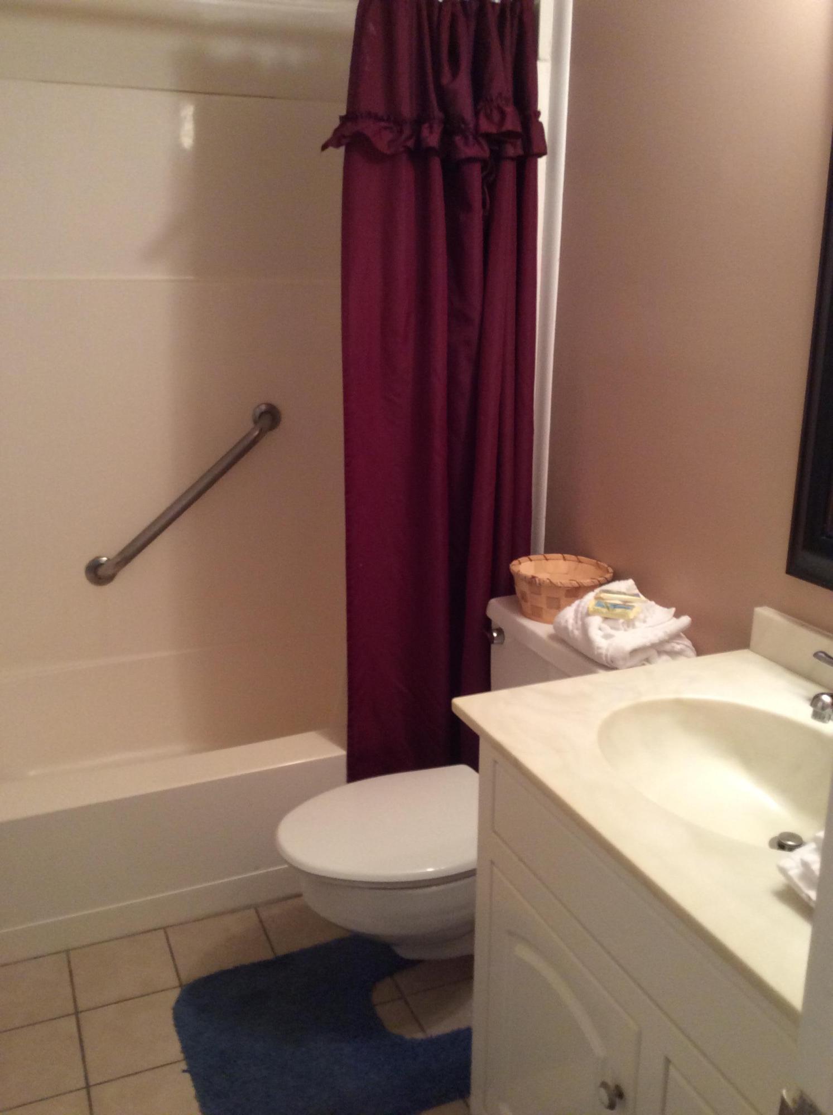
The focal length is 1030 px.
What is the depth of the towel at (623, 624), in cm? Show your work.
Endpoints: (559, 639), (688, 616)
Actual size: about 24.0 cm
Size in the image = sqrt((688 - 559)^2 + (639 - 616)^2) = 131 px
Depth = focal length * actual size / size in the image = 1030 * 24.0 / 131 = 188.7 cm
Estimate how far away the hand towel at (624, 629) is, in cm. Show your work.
Endpoints: (561, 639), (688, 616)
Actual size: about 23.8 cm
Size in the image = sqrt((688 - 561)^2 + (639 - 616)^2) = 129 px
Depth = focal length * actual size / size in the image = 1030 * 23.8 / 129 = 190.0 cm
